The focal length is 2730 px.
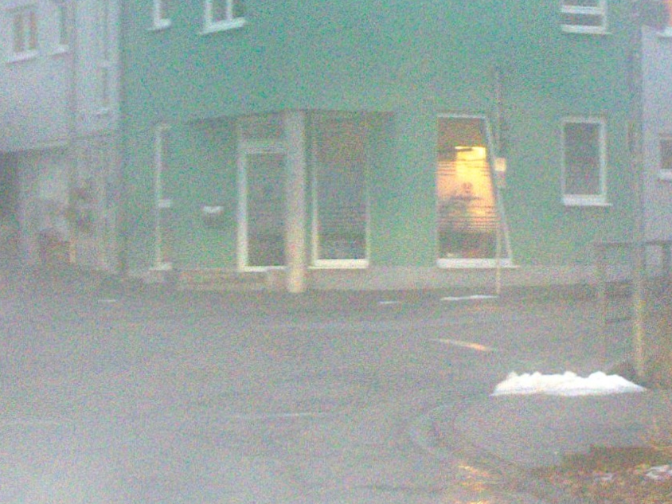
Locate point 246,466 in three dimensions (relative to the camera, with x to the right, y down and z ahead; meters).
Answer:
(-0.54, 1.27, 16.24)

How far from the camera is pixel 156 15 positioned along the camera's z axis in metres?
47.6

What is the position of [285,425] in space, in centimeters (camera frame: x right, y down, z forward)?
(-34, 117, 1843)

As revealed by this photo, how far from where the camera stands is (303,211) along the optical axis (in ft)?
149

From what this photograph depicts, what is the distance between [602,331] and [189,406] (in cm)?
507

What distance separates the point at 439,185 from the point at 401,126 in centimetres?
113

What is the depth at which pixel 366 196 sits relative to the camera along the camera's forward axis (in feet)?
146

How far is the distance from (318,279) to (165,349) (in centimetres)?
1502

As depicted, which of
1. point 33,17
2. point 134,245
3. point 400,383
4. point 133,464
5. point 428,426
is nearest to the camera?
point 133,464

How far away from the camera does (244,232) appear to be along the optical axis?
1800 inches

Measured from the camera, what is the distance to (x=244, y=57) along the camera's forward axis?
44.7 metres

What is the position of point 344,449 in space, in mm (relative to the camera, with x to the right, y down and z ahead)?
(50, 1234, 17189)

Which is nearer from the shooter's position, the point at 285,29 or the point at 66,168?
the point at 285,29

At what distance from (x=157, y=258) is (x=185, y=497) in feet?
110

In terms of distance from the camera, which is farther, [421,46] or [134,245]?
[134,245]

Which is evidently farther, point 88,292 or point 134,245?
point 134,245

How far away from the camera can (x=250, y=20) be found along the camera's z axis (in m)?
44.8

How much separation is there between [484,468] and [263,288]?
1103 inches

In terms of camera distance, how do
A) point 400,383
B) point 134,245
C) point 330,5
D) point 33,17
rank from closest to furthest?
point 400,383, point 330,5, point 134,245, point 33,17

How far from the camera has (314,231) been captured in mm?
43145

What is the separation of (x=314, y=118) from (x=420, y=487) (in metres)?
28.2

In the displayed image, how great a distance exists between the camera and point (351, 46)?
1712 inches

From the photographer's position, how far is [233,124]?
4579 cm
